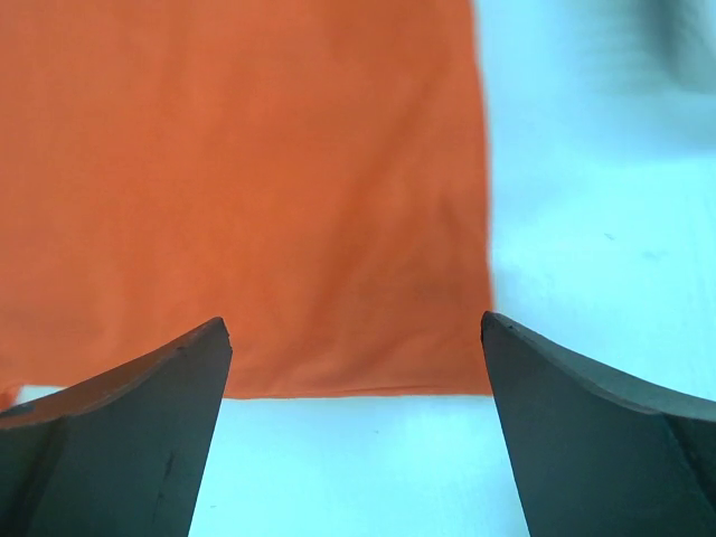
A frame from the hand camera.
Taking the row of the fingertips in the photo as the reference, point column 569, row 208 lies above it.
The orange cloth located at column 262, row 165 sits 0.182 m from the gripper's fingertips.
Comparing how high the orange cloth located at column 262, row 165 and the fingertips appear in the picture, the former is higher.
